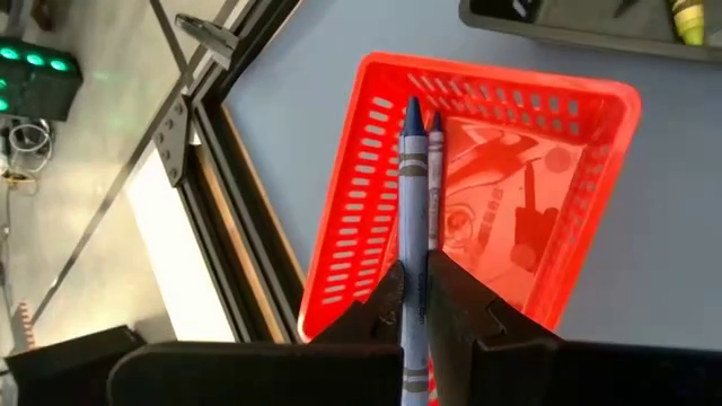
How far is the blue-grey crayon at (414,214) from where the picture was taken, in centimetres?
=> 10.2 centimetres
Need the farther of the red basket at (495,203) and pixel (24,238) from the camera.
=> Pixel (24,238)
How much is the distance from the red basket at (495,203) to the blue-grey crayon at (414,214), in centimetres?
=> 10.8 centimetres
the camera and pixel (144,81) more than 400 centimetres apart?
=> Nope
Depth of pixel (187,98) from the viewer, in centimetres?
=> 31.9 centimetres
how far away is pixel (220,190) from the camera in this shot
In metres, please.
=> 0.301 metres
